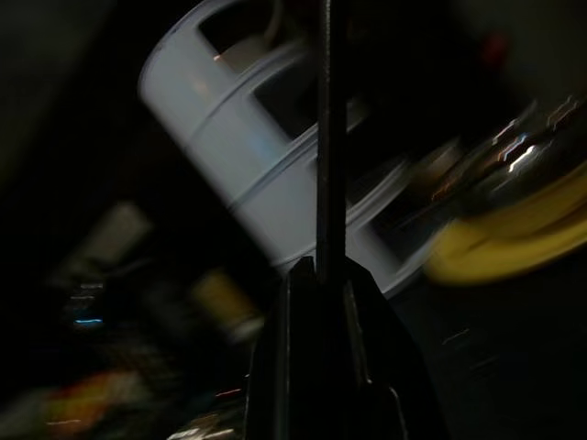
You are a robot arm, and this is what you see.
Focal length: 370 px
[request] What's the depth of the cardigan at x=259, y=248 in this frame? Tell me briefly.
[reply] I'd need a view that shows the cardigan, and this one doesn't.
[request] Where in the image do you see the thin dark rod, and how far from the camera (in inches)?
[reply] x=329, y=128, 3.5 inches
